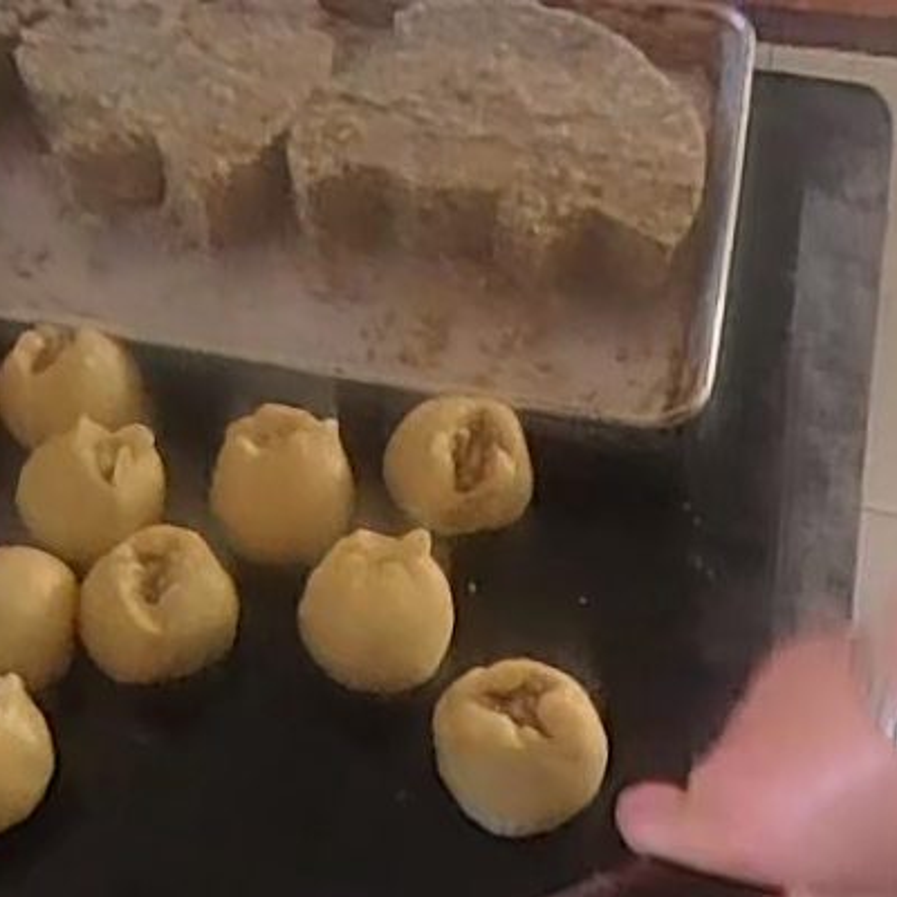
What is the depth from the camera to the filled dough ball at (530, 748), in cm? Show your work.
Opposite edges: (519, 657), (519, 838)
True span across the view ≈ 8.2 cm
Span in the image = 838 − 657 = 181 px
Focal length ≈ 1320 px
Distance = focal length × true span / span in the image = 1320 × 8.2 / 181 = 59.8 cm
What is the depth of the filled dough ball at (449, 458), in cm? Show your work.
Opposite edges: (383, 465), (533, 466)
True span across the view ≈ 8.0 cm
Span in the image = √((533 − 383)² + (466 − 465)²) = 150 px
Distance = focal length × true span / span in the image = 1320 × 8.0 / 150 = 70.4 cm
